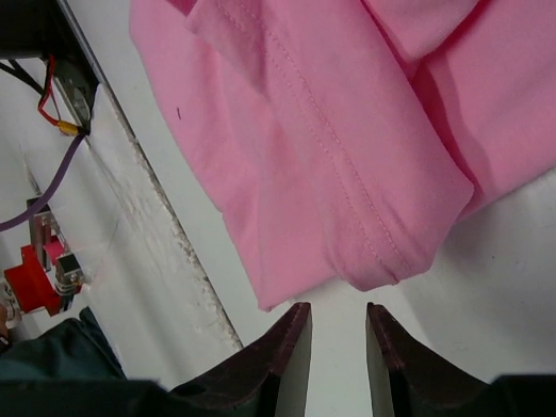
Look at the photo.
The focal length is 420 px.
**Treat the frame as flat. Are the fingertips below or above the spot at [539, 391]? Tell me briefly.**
The fingertips appear above the spot at [539, 391] in the frame.

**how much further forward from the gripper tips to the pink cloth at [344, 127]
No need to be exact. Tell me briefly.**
Close to 0.04 meters.

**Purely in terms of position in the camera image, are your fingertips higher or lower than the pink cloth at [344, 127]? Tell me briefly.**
The fingertips are lower in the camera image.

